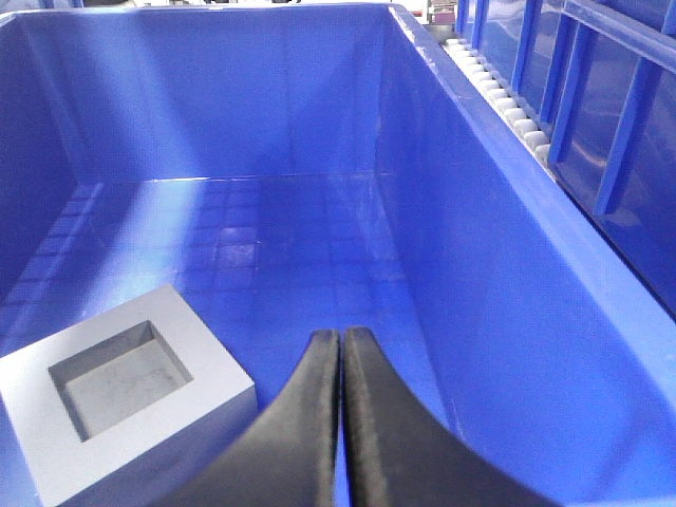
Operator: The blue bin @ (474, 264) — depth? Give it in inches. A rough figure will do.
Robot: approx. 10 inches
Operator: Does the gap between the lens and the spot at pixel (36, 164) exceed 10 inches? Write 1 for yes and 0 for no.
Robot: 1
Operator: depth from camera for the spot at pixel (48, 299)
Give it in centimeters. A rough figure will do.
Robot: approx. 40 centimeters
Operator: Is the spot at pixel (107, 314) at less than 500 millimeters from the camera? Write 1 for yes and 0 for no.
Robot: 1
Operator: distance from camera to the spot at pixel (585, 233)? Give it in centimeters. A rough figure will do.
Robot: approx. 18 centimeters
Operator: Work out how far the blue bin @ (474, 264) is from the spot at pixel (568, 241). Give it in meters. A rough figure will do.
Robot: approx. 0.08 meters
